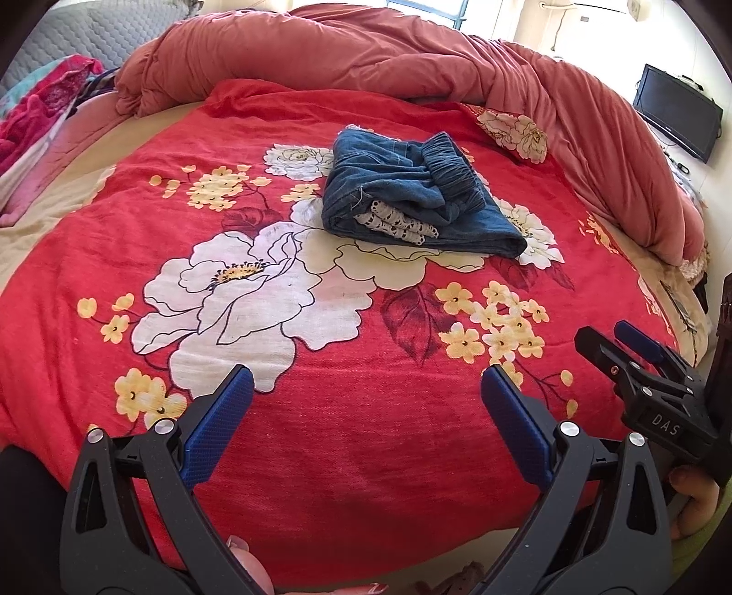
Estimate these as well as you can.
What's the distance from my viewpoint to point [206, 197] in metres? Leave out the unit.

0.230

I'm trying to tell which is farther from the camera, point [323, 499] or point [336, 84].

point [336, 84]

Give the 3D distance separating point [559, 399] and point [400, 229]. (in metres) Leave out the unit.

0.173

